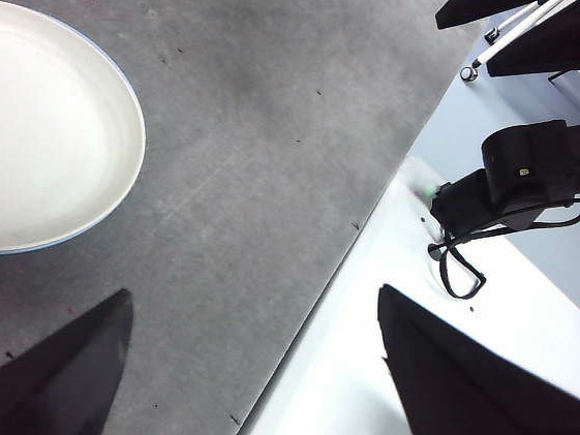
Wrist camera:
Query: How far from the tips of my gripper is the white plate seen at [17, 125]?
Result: around 283 millimetres
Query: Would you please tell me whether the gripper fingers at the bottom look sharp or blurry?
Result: They look blurry.
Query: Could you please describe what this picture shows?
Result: A wrist or gripper camera looks down at a grey surface with a round white dish at the left, dark gripper fingers at the bottom, and black equipment with cables beside a pale area on the right.
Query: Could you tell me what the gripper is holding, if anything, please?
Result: The gripper doesn't appear to be holding anything.
